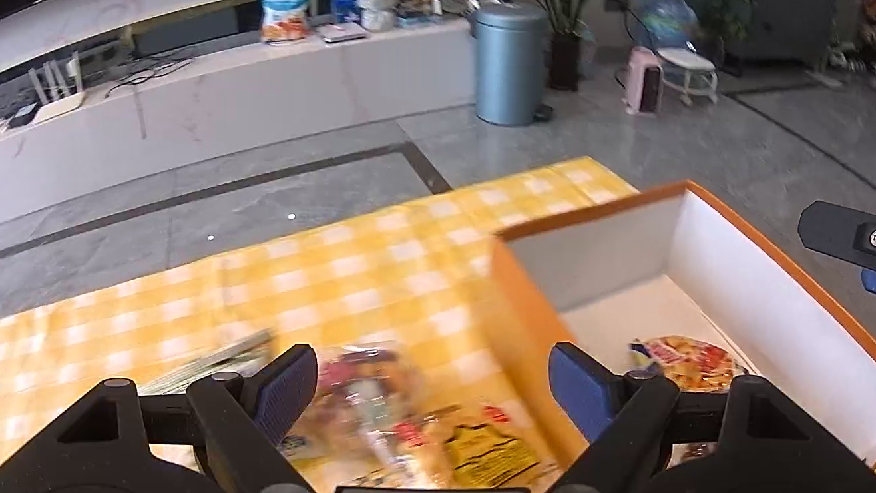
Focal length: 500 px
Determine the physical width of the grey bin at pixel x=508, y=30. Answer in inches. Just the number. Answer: 8.7
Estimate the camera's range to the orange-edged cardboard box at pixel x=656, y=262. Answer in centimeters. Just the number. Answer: 44.0
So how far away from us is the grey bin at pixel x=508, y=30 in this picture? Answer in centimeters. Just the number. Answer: 144.3
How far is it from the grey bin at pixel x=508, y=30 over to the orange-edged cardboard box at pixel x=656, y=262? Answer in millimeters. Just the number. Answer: 1196
